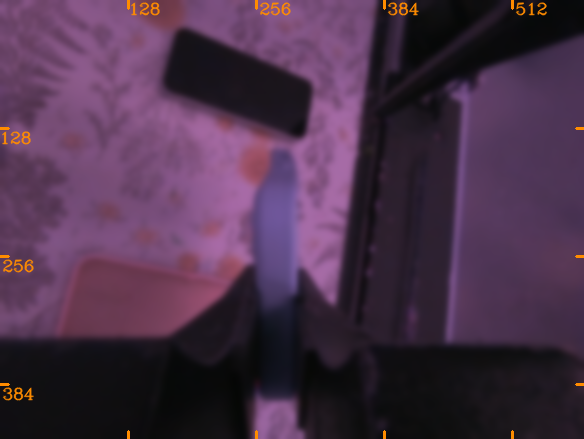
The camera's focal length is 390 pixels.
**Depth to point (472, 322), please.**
around 48.0 cm

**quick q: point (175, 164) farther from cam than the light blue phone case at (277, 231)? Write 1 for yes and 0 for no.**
1

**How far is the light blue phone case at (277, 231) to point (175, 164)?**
around 26.0 cm

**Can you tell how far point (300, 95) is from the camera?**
around 40.6 cm

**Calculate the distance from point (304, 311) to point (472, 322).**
around 45.0 cm

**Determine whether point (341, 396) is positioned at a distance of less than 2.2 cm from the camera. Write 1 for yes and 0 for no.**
0

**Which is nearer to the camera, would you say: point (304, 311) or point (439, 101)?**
point (304, 311)

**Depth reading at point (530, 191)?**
around 57.4 cm

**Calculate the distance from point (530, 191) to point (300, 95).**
around 38.7 cm

